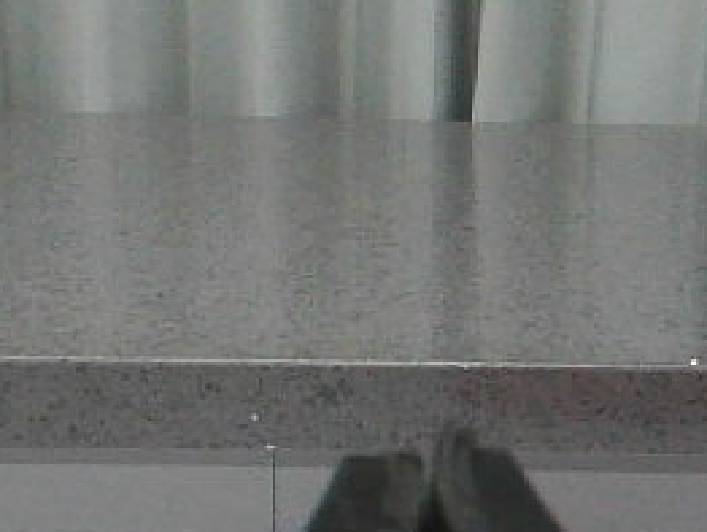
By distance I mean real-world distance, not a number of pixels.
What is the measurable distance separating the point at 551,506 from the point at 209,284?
20.4cm

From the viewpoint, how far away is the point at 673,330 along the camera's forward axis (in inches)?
23.35

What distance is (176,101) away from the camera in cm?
115.8

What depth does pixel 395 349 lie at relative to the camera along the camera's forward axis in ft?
1.88

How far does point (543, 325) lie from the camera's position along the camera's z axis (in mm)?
604

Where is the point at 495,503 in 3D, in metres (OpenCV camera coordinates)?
(0.012, 0.020, 0.111)

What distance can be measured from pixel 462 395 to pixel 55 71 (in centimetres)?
68.0

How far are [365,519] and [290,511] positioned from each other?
0.49 m

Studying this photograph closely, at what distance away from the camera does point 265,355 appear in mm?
566

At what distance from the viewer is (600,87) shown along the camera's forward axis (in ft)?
3.57

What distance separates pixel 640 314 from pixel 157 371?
8.82 inches

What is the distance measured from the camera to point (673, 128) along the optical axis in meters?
1.08

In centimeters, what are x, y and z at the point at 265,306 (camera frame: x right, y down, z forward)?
(-4.2, 1.9, 63.3)

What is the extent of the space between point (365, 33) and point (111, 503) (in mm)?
617

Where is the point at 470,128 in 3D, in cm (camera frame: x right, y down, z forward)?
(9.7, -11.4, 109.1)

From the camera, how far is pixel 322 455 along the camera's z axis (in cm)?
57.3

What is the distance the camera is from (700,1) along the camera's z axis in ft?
3.47
